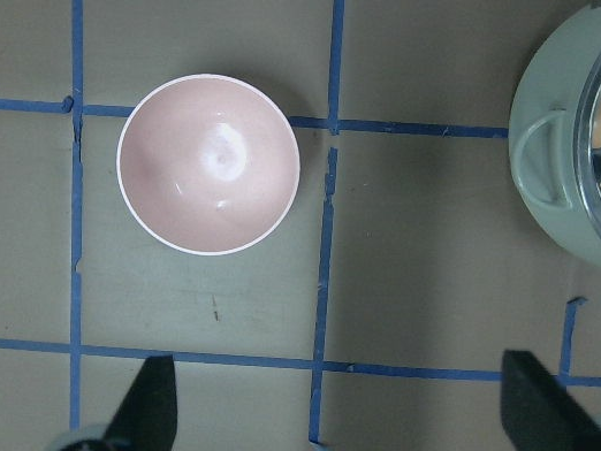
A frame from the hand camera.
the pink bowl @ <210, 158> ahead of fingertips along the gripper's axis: 340 millimeters
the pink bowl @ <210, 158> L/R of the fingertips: left
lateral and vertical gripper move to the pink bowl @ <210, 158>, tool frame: left by 90 millimeters / up by 39 millimeters
